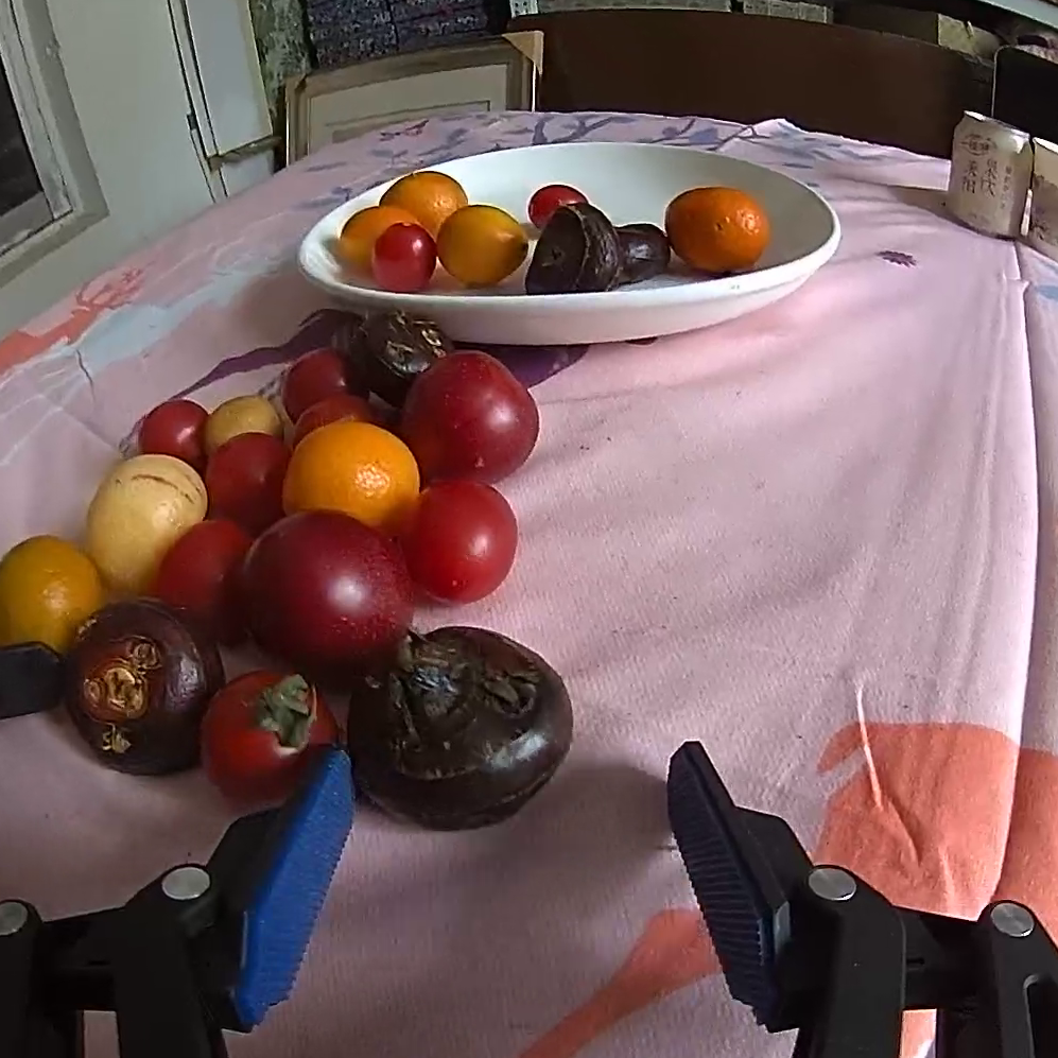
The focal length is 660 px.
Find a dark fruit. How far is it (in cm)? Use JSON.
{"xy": [461, 739], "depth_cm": 11.3}
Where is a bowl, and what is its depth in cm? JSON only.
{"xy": [724, 314], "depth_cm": 21.0}
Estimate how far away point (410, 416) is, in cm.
17.6
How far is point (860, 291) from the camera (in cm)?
25.9
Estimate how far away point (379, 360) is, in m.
0.193
